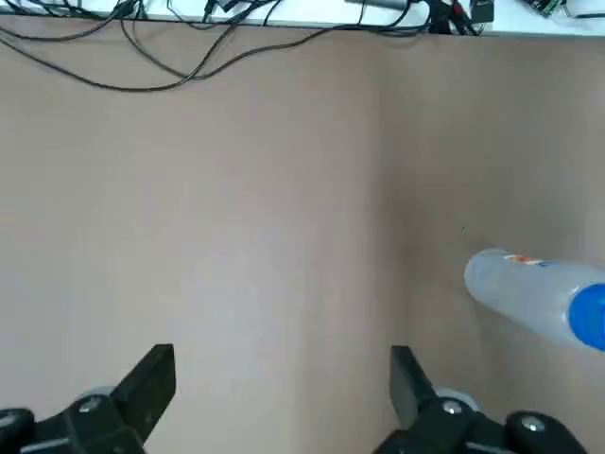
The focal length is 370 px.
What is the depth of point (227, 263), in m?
0.595
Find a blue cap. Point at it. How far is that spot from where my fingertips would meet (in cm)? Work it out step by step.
Where the fingertips would meet: at (284, 351), depth ≈ 15.6 cm
Blue cap: at (587, 309), depth ≈ 35.0 cm
Ahead = object depth - fingertip depth = 35.0 - 15.6 = 19.4 cm
Right of the fingertips ≈ 28.2 cm
Down from the fingertips ≈ 2.4 cm
Distance = sqrt(ahead^2 + right^2 + down^2) = sqrt(19.4^2 + 28.2^2 + 2.4^2) = 34.3 cm
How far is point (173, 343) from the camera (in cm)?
60.3
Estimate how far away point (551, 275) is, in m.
0.401
